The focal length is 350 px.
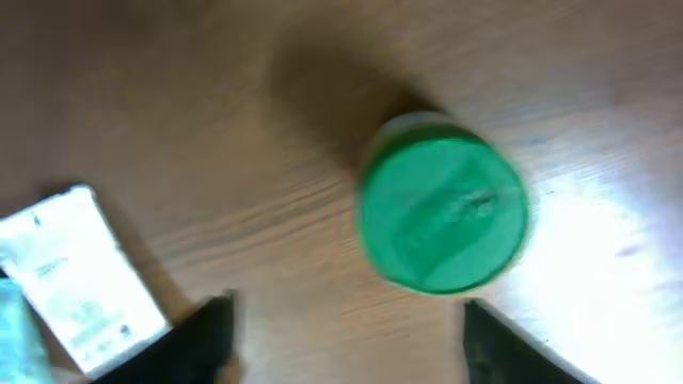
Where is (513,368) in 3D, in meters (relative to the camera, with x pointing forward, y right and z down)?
(0.062, 0.032, 0.032)

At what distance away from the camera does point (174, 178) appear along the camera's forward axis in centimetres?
23.3

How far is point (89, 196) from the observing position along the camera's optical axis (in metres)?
0.24

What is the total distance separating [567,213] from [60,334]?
1.111ft

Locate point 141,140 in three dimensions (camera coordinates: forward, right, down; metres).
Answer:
(0.226, -0.130, -0.033)

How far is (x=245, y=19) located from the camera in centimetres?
19.5

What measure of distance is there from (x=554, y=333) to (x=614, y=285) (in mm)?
50

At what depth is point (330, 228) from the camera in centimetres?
23.2

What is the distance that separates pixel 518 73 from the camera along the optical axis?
18.8cm

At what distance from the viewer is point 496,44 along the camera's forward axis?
0.18 metres

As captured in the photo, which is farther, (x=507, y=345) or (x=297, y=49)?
(x=297, y=49)

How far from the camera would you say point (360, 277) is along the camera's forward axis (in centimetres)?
24.2

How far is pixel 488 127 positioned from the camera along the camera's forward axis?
0.20m

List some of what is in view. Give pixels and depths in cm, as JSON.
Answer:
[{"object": "lid", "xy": [443, 213], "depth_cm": 14.1}]

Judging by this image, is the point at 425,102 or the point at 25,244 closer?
the point at 425,102

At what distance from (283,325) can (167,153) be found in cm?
15.1

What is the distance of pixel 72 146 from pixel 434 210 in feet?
0.80

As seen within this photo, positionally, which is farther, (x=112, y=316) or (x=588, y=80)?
(x=112, y=316)
